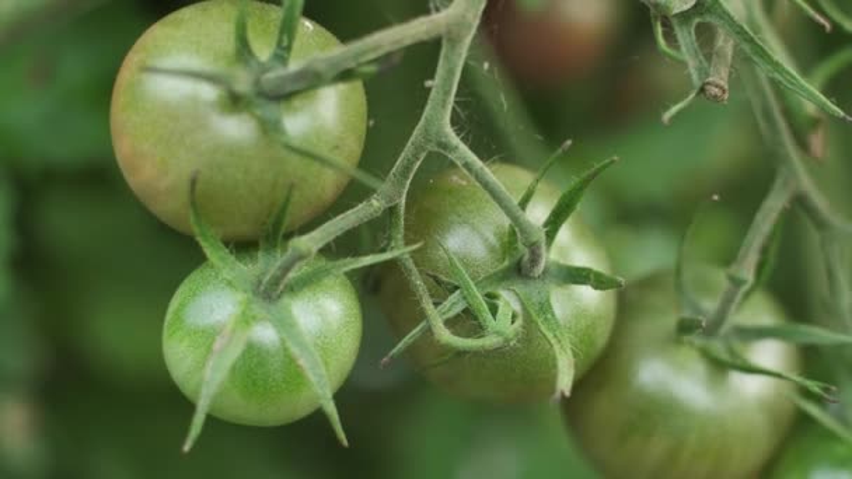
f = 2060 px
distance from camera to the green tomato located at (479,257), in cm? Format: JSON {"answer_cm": 42.4}
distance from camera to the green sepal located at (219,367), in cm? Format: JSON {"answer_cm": 38.4}
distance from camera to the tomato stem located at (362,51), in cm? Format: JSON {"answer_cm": 37.2}
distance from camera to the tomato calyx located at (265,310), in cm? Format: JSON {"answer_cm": 39.4}
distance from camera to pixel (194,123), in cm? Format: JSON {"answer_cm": 38.9}
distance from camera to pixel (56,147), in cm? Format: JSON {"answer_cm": 57.7}
